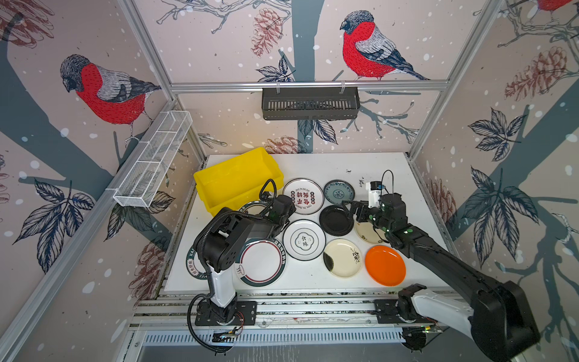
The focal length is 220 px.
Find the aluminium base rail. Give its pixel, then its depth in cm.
(161, 319), 74.0 cm
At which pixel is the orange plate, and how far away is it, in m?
(386, 265), 0.839 m
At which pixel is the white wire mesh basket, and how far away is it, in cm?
(162, 141), 87.3 cm
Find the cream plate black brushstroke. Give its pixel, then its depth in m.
(342, 258), 0.866 m
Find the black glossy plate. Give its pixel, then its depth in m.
(333, 220), 0.968 m
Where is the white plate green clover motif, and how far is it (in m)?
(304, 240), 0.912 m
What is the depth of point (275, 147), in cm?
125.9
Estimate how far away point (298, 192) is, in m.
1.062
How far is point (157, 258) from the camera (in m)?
0.882
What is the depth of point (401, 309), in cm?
68.7
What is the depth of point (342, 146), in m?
1.251
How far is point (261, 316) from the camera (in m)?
0.745
